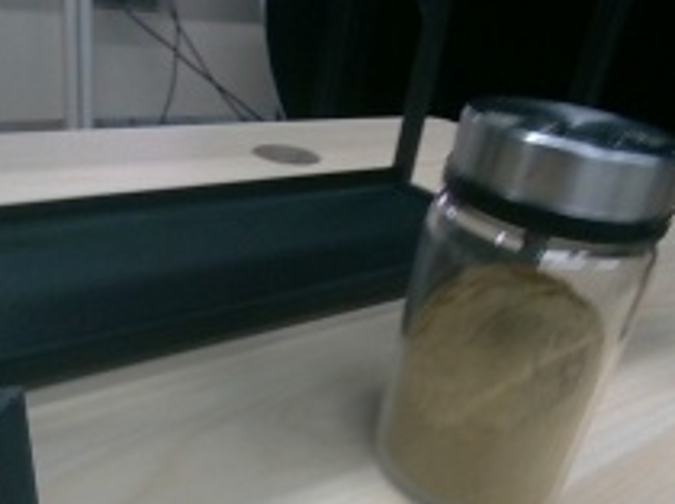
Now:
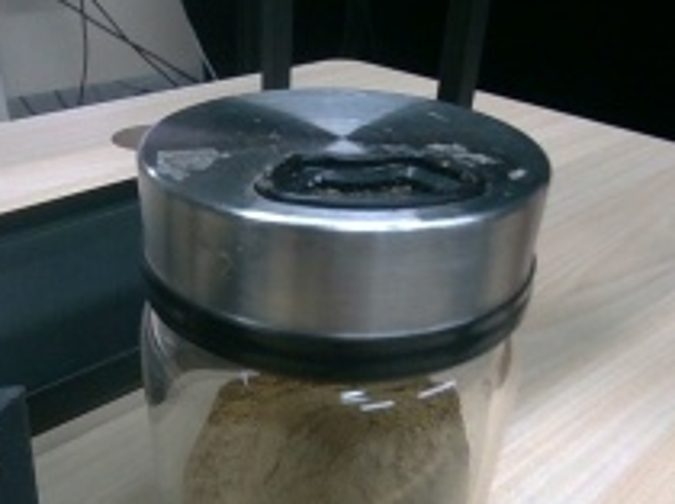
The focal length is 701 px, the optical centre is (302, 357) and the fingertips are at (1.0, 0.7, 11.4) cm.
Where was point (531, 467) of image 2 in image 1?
[613, 407]
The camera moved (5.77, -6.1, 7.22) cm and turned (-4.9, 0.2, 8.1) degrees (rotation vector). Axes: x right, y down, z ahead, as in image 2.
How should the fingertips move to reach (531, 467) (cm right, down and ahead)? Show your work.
Match in image 1: (613, 407)
Lens distortion: small
Corrected for the turn = (613, 407) rotated by (4.9, -0.2, -8.1) degrees = (610, 303)
Shift in y = 303 - 467 = -164 px
Pixels from centre = 303 - 357 = -54 px
Depth = (focal length * move down - pixels from centre * move ahead) / shift = (701 * (-6.1) - (-54) * 7.22) / (-164) = (-4276.1 - (-389.88)) / (-164) = -3886.22 / (-164) = 23.7 cm
Right of the camera = (x - centre x) * depth / focal length = (531 - 302) * 23.7 / 701 = 7.7 cm
Down from the camera = (y - centre y) * depth / focal length = (467 - 357) * 23.7 / 701 = 3.7 cm
From the fingertips = (right, down, depth) - fingertips = (7.7, 3.7, 23.7) - (1.0, 0.7, 11.4) = (6.7, 3.0, 12.3) cm
If I closed now, would that point be between the fingertips? no
